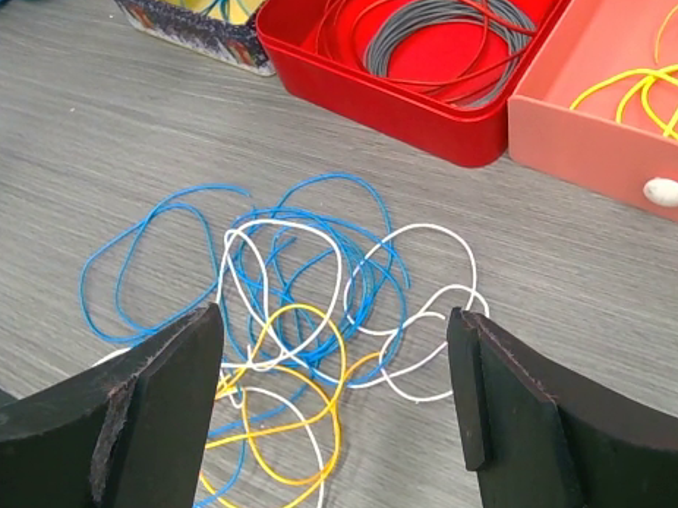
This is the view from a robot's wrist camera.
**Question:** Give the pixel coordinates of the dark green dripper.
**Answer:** dark green dripper not found

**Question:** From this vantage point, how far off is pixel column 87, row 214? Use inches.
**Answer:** 17.3

